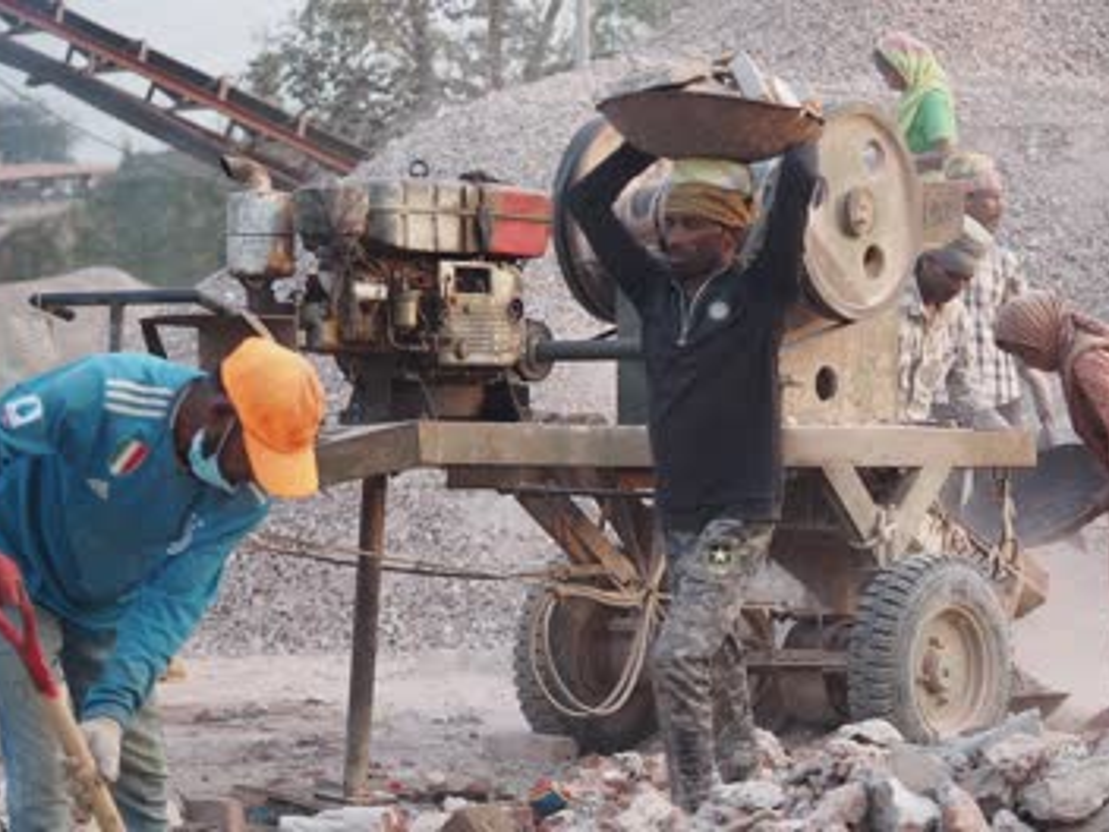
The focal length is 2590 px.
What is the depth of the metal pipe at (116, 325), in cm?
907.0
